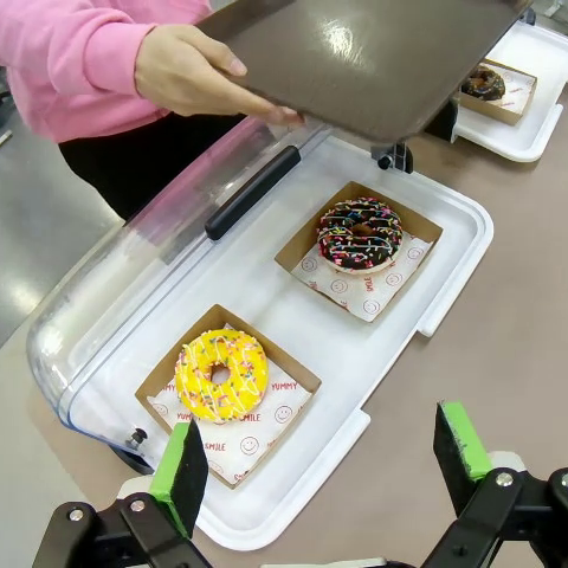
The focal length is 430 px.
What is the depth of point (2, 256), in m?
1.848
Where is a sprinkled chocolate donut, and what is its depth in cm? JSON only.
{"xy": [360, 236], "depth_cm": 45.4}
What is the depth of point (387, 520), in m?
0.352
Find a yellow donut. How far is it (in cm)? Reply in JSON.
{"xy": [233, 349], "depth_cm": 40.8}
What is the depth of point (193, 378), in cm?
39.8
